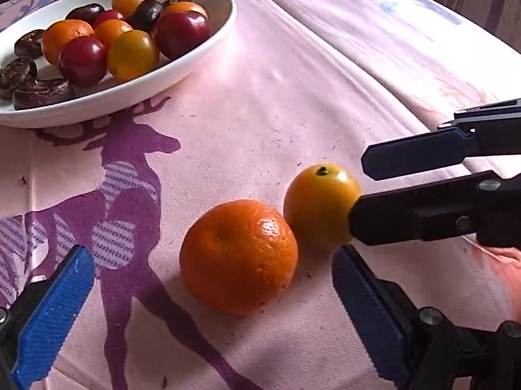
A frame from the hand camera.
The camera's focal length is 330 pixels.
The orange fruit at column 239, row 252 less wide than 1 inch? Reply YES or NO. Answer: NO
